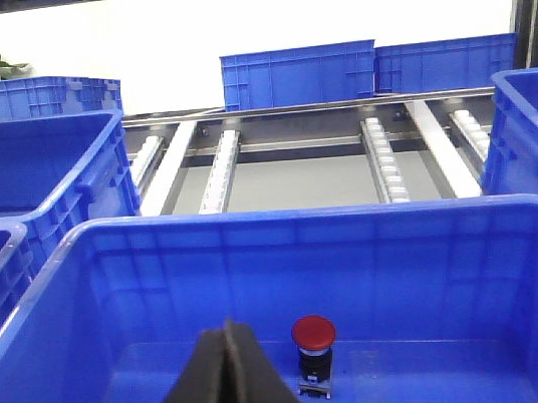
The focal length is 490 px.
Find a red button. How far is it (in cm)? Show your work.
Pixel: (313, 331)
Opposite edges: (292, 332), (334, 332)
Size in pixels = 334 - 292 = 42 px
Real size ~ 3.6 cm
Depth = focal length * real size / size in pixels = 490 * 3.6 / 42 = 42.0 cm
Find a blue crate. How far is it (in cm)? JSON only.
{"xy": [32, 97], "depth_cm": 155.3}
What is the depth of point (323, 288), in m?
0.481
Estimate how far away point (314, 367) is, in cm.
44.7
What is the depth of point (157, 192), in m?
0.844
